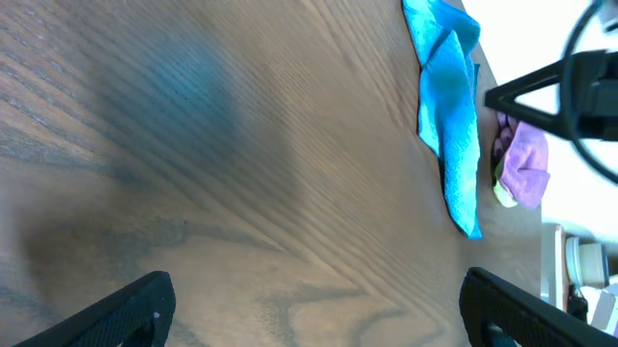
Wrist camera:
**For the next grasp on the blue cloth located at (x=445, y=32), shift left or shift right?**
Right

**Distance from the jaw tips to the blue cloth located at (x=445, y=32) along the approach axis?**
Approx. 0.368 metres

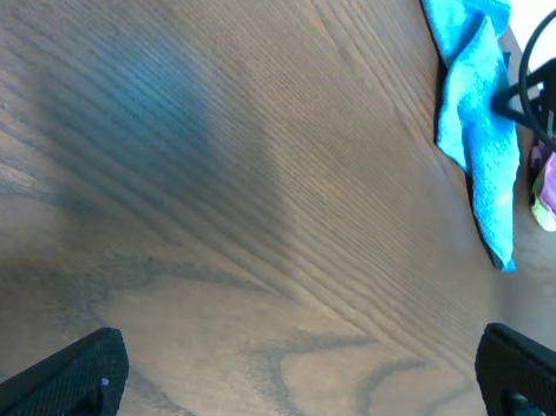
**For the next grasp on the blue cloth located at (x=469, y=19), shift left or shift right?**
Right

**Distance from the jaw tips to the blue cloth located at (x=469, y=19) along the approach axis?**
Approx. 0.374 metres

